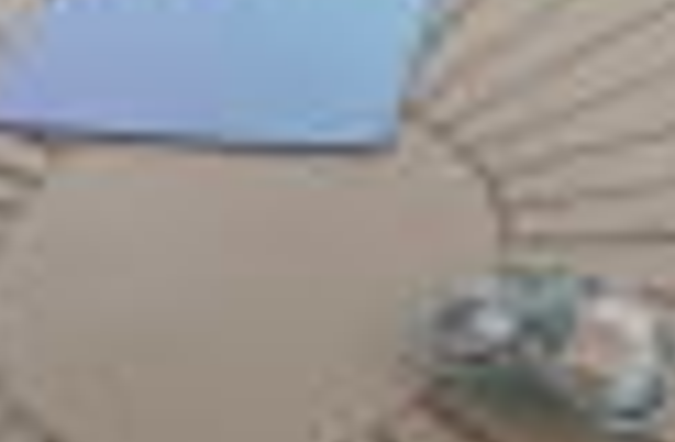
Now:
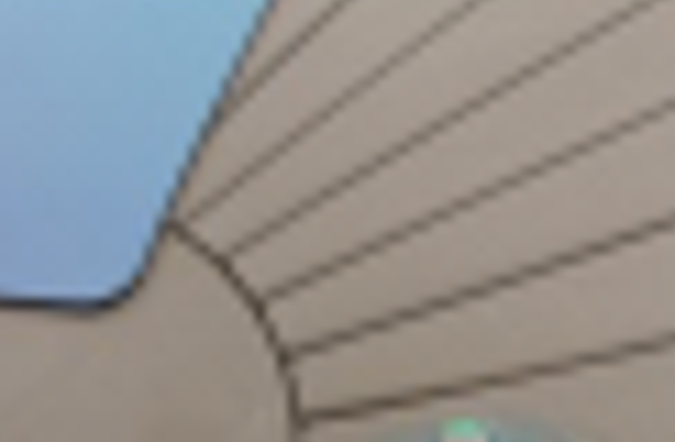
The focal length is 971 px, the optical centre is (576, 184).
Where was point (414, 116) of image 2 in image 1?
[550, 56]
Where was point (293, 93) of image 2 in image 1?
[468, 38]
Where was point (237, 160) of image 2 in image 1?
[439, 76]
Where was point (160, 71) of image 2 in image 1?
[375, 19]
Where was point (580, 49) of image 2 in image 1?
[652, 22]
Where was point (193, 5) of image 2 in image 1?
out of view
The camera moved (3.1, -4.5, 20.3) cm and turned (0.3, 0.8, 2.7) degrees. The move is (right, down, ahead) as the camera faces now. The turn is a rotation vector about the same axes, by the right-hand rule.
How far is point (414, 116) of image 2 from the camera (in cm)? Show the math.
Same point in image 1: (550, 56)
Lens distortion: small
With the camera's turn undone = (550, 56) rotated by (-0.3, -0.8, -2.7) degrees = (531, 63)
Shift in x = 531 − 414 = 117 px
Pixels from centre = 531 − 576 = -45 px
Depth = (focal length × move right − pixels from centre × move ahead) ÷ shift = (971 × 3.1 − (-45) × 20.3) ÷ 117 = (3010.1 − (-913.5)) ÷ 117 = 3923.6 ÷ 117 = 33.5 cm
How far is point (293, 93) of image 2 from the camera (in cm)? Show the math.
Same point in image 1: (468, 38)
Lens distortion: too large to triangulate
Depth ≈ 34.6 cm
